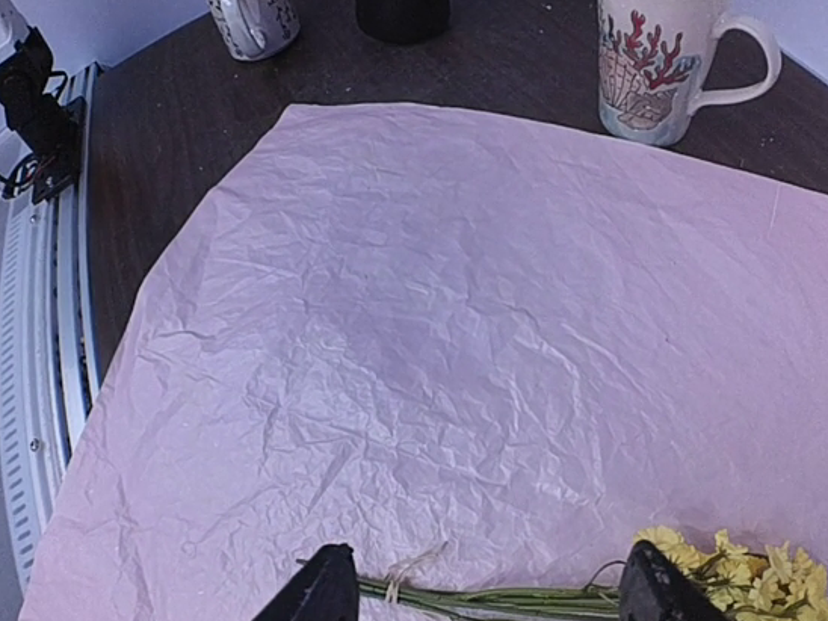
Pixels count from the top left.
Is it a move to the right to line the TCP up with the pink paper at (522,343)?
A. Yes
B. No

A

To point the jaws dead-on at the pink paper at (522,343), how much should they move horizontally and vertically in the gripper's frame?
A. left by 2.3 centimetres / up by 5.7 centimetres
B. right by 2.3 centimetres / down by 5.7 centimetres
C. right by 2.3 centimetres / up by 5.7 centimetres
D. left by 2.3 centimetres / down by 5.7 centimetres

B

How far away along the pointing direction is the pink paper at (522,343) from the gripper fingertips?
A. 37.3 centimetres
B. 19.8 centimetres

B

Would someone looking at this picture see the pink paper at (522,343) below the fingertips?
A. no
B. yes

A

